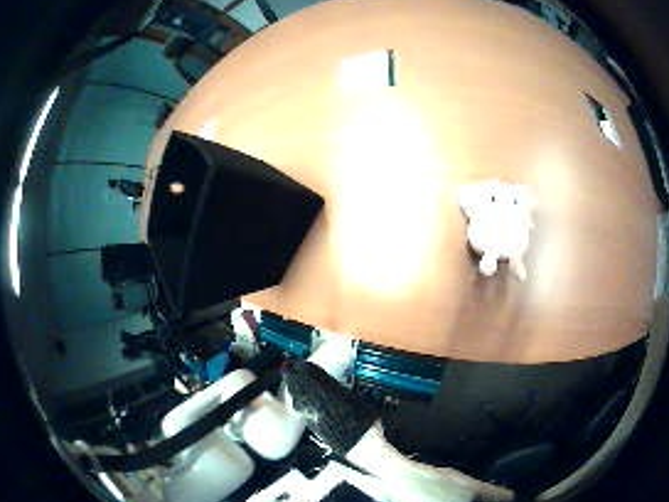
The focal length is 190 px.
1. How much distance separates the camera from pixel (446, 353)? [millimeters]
333 millimeters
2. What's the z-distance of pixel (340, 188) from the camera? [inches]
16.5 inches
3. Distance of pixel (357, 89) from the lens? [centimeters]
37.9 centimeters
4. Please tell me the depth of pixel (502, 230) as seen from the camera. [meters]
0.214 meters
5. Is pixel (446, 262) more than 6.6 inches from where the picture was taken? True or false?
True
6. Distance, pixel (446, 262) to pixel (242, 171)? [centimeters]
38.6 centimeters
